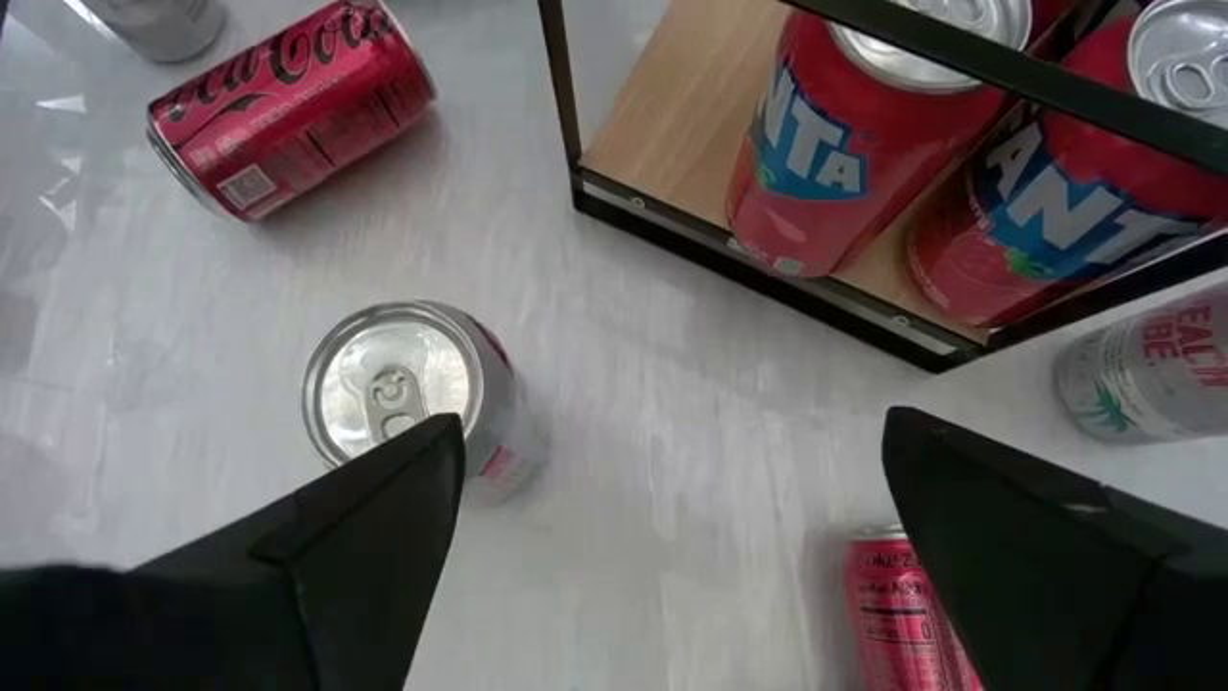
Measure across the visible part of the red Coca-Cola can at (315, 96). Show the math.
Real span: about 12.0 cm
Endpoints: (177, 177), (409, 42)
Apparent span = sqrt((409 - 177)^2 + (177 - 42)^2) = 268 px
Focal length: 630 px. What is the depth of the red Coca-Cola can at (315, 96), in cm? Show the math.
Depth = focal length * real span / apparent span = 630 * 12.0 / 268 = 28.2 cm
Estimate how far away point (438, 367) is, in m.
0.183
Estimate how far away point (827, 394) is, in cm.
30.5
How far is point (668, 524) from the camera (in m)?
0.290
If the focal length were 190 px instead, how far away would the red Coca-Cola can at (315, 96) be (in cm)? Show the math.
Depth = focal length * real span / apparent span = 190 * 12.0 / 268 = 8.5 cm
